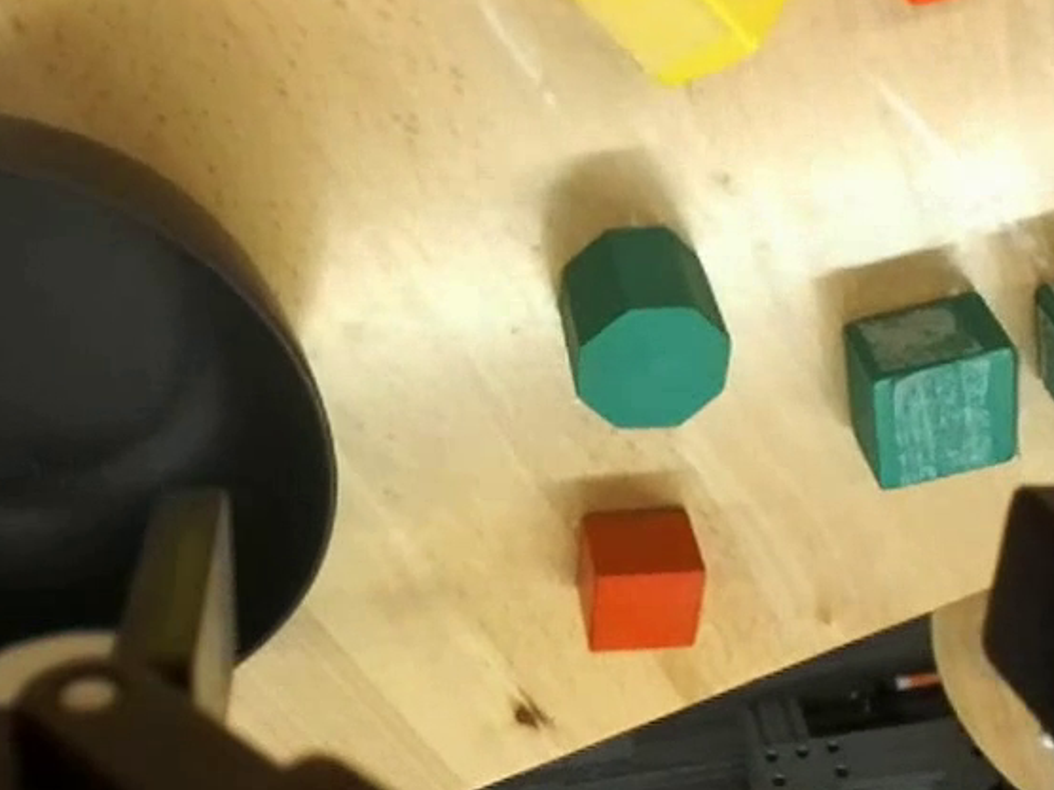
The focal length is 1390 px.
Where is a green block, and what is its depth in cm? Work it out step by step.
Pixel: (931, 362)
Opposite edges: (852, 411), (1017, 369)
Span in pixels = sqrt((1017 - 852)^2 + (411 - 369)^2) = 170 px
True span: about 4.4 cm
Depth = focal length * true span / span in pixels = 1390 * 4.4 / 170 = 36.0 cm
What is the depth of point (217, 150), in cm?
34.9
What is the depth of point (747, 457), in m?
0.408
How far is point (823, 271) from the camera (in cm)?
37.7
